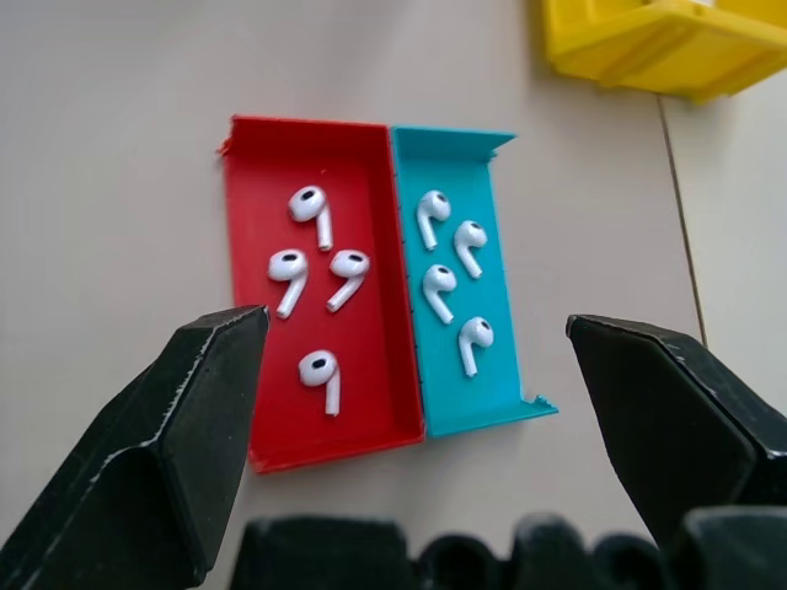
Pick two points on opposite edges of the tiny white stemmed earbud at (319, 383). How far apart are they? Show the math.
True span ~ 1.6 cm
Edge pixels: (304, 383), (340, 383)
Span in pixels = 340 - 304 = 36 px
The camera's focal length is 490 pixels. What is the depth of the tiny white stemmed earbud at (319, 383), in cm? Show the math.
Depth = focal length * true span / span in pixels = 490 * 1.6 / 36 = 21.8 cm
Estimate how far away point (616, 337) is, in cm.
8.4
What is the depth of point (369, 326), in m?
0.23
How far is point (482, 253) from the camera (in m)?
0.26
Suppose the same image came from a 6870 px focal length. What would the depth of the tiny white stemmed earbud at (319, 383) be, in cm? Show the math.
Depth = focal length * true span / span in pixels = 6870 * 1.6 / 36 = 305.3 cm
